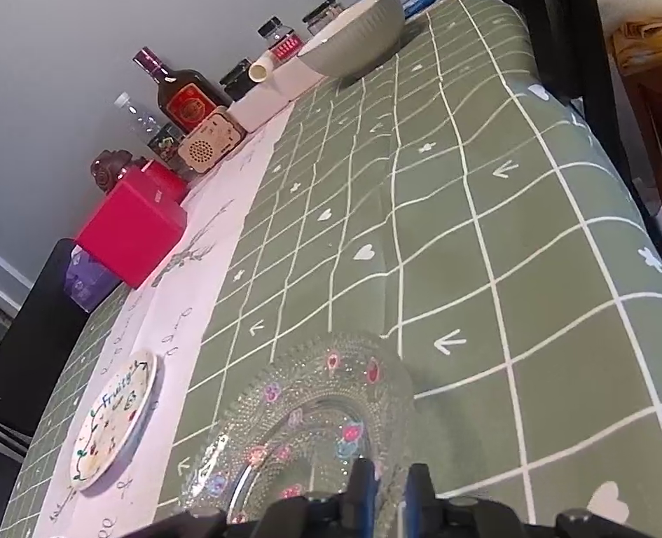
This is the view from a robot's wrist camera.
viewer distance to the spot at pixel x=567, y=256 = 19.8 centimeters
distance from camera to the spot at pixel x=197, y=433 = 32.0 centimeters
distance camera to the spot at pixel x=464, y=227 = 26.2 centimeters
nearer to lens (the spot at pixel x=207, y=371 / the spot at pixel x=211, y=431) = The spot at pixel x=211, y=431
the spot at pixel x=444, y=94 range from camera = 40.0 centimeters
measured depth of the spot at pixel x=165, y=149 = 93.0 centimeters
